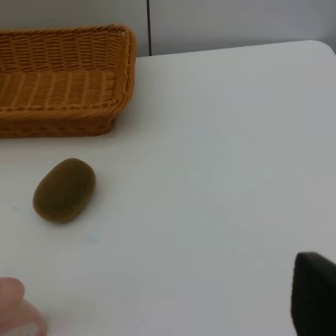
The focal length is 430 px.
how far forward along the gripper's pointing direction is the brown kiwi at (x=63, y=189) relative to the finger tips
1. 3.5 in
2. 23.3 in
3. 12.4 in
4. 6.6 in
3
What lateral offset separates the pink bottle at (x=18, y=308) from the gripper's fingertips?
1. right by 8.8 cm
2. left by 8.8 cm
2
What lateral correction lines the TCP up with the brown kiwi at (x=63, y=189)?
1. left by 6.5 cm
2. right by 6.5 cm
1
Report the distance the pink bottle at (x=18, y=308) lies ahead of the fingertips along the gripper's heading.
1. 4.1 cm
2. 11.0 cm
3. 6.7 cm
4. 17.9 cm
4
